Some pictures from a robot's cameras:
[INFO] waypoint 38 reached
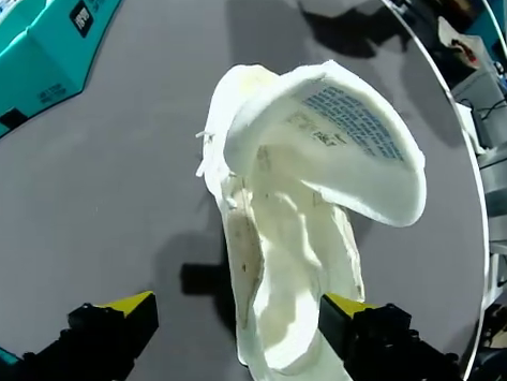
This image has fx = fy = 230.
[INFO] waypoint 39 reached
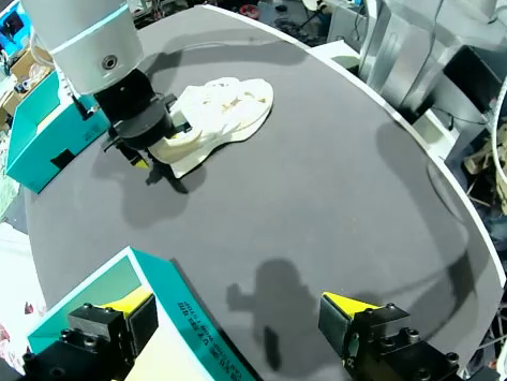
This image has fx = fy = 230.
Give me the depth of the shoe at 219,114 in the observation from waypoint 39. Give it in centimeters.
38.2 cm
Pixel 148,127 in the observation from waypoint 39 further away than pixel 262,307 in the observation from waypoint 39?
no
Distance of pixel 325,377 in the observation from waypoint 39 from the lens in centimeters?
27.0 cm
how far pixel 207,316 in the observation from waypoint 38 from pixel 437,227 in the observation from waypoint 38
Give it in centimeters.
29.5 cm
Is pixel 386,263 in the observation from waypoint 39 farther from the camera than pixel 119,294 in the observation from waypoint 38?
yes
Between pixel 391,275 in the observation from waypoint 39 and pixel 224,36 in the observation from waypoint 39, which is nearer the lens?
pixel 391,275 in the observation from waypoint 39
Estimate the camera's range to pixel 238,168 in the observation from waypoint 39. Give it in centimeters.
43.1 cm
